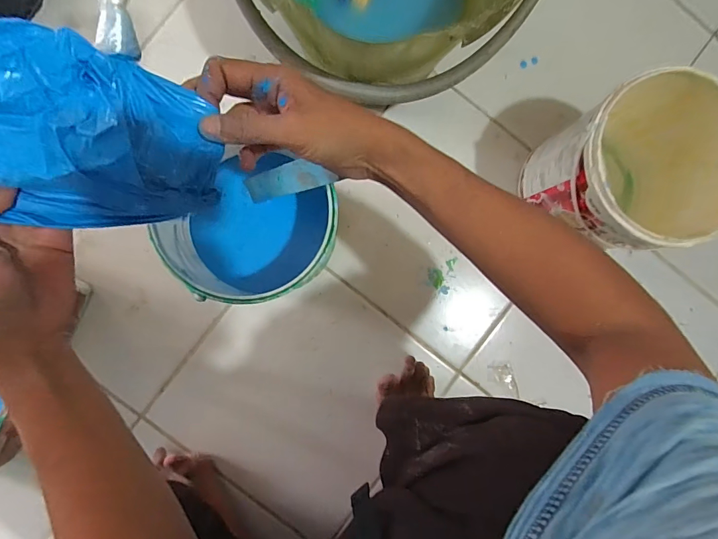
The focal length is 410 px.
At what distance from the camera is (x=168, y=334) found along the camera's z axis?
579mm

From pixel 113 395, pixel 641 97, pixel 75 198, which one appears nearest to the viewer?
pixel 75 198

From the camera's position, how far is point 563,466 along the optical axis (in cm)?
19.0

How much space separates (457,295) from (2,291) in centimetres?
50.0

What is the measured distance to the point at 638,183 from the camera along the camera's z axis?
0.582m

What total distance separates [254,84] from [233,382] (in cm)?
43.7

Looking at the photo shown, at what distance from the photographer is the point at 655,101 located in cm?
48.1

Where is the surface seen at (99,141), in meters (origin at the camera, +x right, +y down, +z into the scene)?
(-0.147, -0.072, 0.233)

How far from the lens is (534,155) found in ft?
1.880

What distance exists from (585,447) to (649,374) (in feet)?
0.182

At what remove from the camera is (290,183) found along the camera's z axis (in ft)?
1.381

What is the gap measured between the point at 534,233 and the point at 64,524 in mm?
366

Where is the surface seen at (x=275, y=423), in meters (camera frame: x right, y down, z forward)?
(-0.119, 0.219, 0.583)

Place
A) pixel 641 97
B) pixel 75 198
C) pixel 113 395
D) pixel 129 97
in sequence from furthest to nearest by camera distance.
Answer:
pixel 113 395, pixel 641 97, pixel 75 198, pixel 129 97

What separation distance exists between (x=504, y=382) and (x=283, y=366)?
12.69 inches

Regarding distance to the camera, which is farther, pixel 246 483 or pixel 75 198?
pixel 246 483

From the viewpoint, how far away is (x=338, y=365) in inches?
22.67

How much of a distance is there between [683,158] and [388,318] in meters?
0.430

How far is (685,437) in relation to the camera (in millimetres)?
174

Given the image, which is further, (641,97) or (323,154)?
(641,97)

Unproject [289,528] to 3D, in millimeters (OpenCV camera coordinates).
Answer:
(-97, 360, 567)

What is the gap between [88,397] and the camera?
0.297 m
